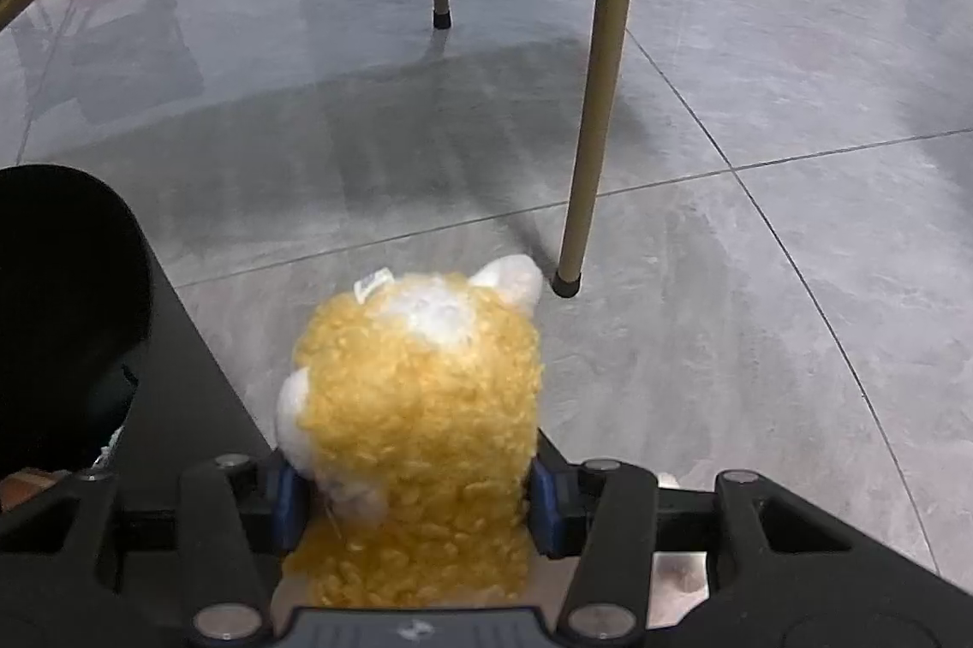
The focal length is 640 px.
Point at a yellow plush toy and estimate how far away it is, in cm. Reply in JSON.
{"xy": [408, 395], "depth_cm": 10.1}
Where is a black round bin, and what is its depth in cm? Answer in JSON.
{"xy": [38, 306], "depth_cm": 34.0}
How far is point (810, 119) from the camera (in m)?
0.657
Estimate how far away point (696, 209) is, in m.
0.583
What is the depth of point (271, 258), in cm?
56.9
